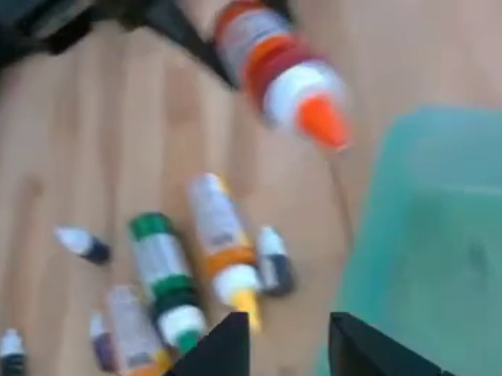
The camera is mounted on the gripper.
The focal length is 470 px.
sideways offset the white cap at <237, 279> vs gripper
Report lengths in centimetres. 2.1 centimetres to the left
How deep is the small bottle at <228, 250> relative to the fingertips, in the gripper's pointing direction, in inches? 7.6 inches
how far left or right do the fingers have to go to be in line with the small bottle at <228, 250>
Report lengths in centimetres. 2.7 centimetres to the left
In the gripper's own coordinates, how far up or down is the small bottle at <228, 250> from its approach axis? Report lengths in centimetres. 4.6 centimetres down
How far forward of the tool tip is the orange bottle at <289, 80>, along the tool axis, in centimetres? 9.5 centimetres
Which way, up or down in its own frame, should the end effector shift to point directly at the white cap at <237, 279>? down
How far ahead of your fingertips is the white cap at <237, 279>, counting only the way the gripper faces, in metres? 0.181 metres
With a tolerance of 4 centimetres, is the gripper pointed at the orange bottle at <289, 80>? no
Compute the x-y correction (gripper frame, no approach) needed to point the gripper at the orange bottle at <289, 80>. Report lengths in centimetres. 0.3 centimetres to the right, 5.7 centimetres up
